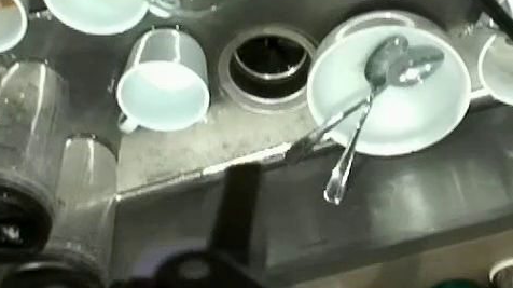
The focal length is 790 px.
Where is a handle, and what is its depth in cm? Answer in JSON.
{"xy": [337, 181], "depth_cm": 84.3}
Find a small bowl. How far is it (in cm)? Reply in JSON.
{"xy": [419, 113], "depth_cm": 82.9}
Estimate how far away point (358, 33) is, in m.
0.76
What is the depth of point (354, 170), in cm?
88.7
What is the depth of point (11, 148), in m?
0.71
